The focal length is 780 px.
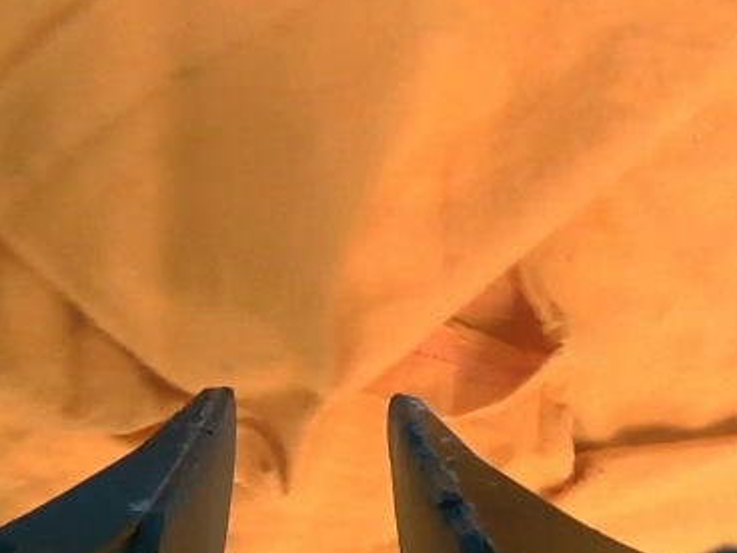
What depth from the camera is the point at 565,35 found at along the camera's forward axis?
0.573 feet

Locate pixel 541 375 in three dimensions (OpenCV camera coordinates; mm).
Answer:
(42, 25, 194)

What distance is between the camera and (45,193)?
0.485 ft

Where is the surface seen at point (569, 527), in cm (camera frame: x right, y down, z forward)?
(2.2, 2.8, 8.6)

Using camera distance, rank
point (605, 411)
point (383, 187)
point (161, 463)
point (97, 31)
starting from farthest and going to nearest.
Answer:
point (605, 411) > point (383, 187) > point (97, 31) > point (161, 463)

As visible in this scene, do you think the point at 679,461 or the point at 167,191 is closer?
the point at 167,191

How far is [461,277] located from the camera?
17.7 cm

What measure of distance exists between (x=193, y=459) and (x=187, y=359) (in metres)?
0.062

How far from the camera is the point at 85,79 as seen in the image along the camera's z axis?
5.74 inches

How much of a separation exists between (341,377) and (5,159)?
0.271 ft

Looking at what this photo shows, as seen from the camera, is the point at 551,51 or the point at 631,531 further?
the point at 631,531

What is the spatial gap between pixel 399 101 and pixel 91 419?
9.1 centimetres

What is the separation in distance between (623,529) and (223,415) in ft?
0.466

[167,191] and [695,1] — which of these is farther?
[695,1]

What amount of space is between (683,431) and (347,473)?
0.324ft

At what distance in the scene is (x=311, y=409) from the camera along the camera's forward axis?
174mm

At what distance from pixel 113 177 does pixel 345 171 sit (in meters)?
0.047

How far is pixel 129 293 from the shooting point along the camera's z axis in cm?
15.8

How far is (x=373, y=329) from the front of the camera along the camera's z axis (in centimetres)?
17.8

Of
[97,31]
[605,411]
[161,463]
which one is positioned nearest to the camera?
[161,463]

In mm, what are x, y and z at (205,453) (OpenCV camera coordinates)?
(-24, 26, 111)

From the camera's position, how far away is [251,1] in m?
0.153

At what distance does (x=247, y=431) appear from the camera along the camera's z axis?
0.175m
